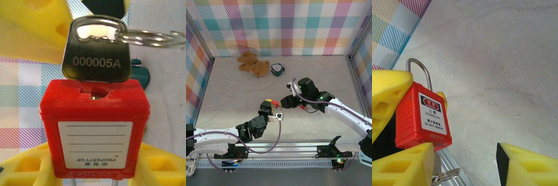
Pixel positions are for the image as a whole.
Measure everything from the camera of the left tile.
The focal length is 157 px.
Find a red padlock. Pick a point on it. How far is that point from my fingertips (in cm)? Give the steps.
Where the fingertips would meet: at (94, 150), depth ≈ 9.3 cm
Red padlock: at (95, 114), depth ≈ 5.4 cm
Forward = object depth - fingertip depth = 5.4 - 9.3 = -3.9 cm
Right of the fingertips ≈ 0.0 cm
Down from the fingertips ≈ -2.7 cm
Straight-line distance = √(forward² + right² + down²) = √((-3.9)² + 0.0² + (-2.7)²) = 4.7 cm
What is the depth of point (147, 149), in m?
0.078
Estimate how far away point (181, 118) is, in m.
0.310
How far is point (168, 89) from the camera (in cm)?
35.8
